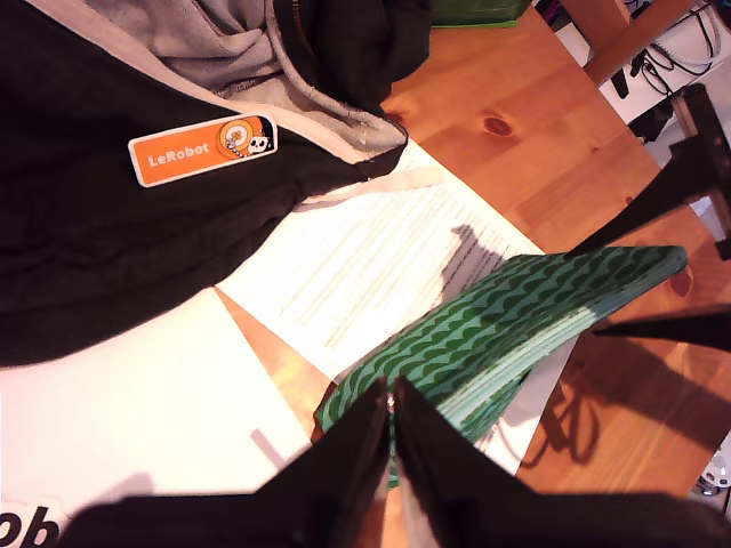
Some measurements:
Question: From where the camera stands, is pixel (487, 131) or pixel (387, 323) closer?
Answer: pixel (387, 323)

Question: Tell me how far it is between pixel (146, 71) and the pouch at (514, 314). Use cm. Roughly is fine.
Answer: 27

Question: Estimate the distance from the camera to the pouch at (514, 314). Use cm. Roughly is fine.
Answer: 32

Question: Depth check: is pixel (430, 312) in front of pixel (146, 71) from the camera's point of view? Reply YES or NO.
Answer: NO

